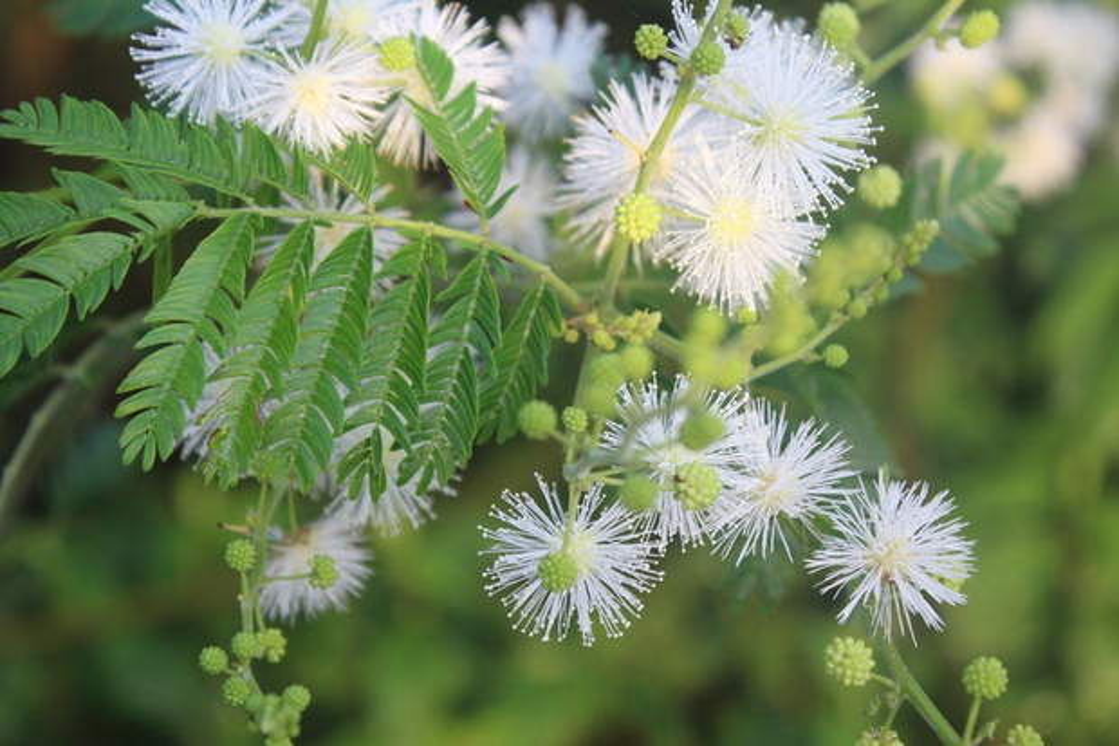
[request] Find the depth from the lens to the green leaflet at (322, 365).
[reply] 9.9 centimeters
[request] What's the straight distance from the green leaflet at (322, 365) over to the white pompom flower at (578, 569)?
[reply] 3.1 centimeters
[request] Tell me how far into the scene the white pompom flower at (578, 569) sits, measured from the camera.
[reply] 10.7 centimeters
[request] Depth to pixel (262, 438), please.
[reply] 9.9 centimeters
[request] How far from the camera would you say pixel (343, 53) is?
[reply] 11.2 centimeters
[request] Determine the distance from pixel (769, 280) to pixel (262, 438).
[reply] 5.0 centimeters
